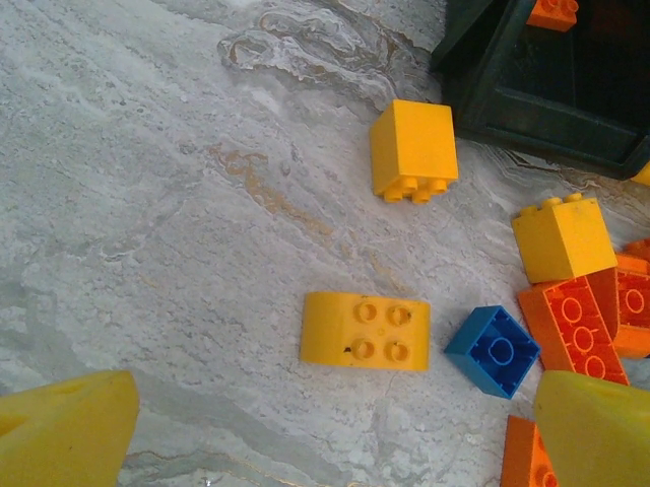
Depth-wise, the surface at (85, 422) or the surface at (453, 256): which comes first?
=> The surface at (85, 422)
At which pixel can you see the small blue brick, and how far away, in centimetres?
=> (493, 349), 19.8 cm
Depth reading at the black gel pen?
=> I don't see a black gel pen.
